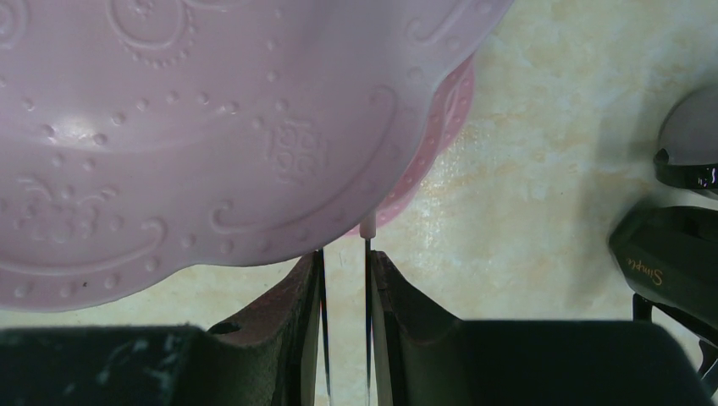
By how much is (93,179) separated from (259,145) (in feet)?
0.111

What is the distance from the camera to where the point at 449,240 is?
29.8cm

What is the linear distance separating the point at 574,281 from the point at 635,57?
18.1 centimetres

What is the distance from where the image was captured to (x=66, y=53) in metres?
0.068

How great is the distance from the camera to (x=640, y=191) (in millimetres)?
293

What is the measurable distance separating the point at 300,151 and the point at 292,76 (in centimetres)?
1.4

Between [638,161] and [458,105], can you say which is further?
[638,161]

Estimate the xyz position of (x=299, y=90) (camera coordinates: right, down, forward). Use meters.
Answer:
(-0.011, -0.022, 0.070)

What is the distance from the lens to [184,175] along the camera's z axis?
7.2 centimetres

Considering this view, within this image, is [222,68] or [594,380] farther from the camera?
[222,68]

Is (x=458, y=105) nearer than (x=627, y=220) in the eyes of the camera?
Yes

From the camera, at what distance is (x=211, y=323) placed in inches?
12.17

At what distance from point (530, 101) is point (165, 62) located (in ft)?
0.881

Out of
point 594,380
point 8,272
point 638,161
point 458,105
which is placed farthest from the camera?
point 638,161

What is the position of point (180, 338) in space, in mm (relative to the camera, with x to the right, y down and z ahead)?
(-16, 12, 32)

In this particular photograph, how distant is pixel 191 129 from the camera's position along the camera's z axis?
7.1 centimetres

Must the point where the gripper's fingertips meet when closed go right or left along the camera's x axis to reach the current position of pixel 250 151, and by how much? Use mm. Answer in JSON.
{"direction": "left", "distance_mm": 17}

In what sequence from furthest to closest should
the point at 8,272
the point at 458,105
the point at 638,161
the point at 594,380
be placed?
the point at 638,161, the point at 458,105, the point at 8,272, the point at 594,380

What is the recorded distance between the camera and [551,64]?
10.57 inches

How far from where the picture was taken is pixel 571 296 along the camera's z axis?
31.2 cm

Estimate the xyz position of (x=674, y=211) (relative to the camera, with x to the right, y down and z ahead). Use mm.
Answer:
(225, 4, 258)

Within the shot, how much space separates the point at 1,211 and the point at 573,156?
32.3cm

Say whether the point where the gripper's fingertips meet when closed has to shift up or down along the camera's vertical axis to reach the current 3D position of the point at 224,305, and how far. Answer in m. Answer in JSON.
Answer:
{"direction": "down", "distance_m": 0.064}

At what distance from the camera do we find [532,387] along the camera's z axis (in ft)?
0.100

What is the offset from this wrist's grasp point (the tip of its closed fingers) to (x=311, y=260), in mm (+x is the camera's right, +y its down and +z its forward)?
(-13, -1, -23)

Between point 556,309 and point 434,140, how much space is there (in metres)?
0.185

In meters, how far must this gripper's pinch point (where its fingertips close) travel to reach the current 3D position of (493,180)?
0.181
